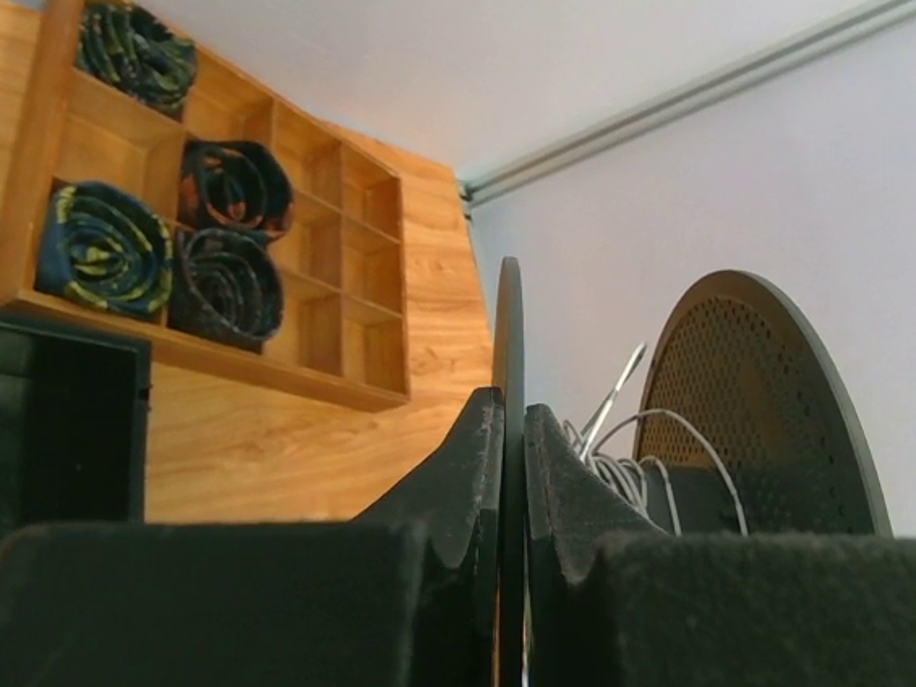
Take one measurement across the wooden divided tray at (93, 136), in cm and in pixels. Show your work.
Real size ≈ 35.4 cm
Opposite edges: (17, 142), (400, 232)
Size in the image = √((400 - 17)² + (232 - 142)²) = 393 px
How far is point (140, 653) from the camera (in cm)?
3.0
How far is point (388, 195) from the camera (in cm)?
75.9
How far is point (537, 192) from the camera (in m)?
1.005
